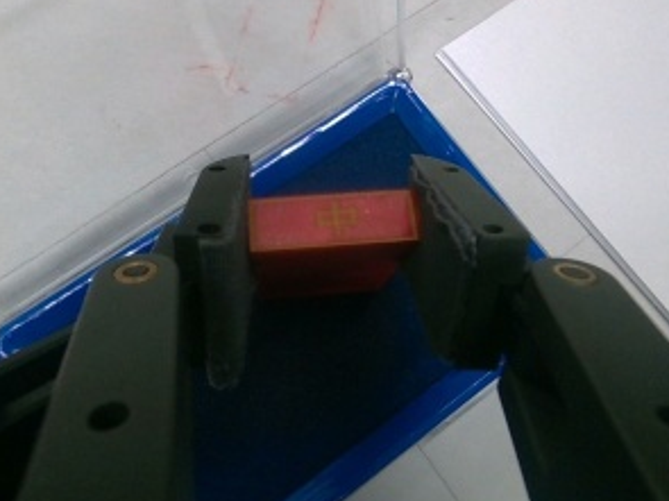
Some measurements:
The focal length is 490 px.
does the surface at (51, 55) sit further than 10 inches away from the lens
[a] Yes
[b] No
b
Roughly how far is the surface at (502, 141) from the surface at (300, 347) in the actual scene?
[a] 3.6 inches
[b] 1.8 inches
a
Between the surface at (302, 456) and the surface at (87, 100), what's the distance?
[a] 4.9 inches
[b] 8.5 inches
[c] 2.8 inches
a
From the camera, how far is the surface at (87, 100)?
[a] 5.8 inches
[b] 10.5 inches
a
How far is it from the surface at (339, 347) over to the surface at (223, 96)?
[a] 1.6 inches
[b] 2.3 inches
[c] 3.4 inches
c
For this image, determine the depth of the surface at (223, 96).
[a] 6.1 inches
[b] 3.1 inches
a
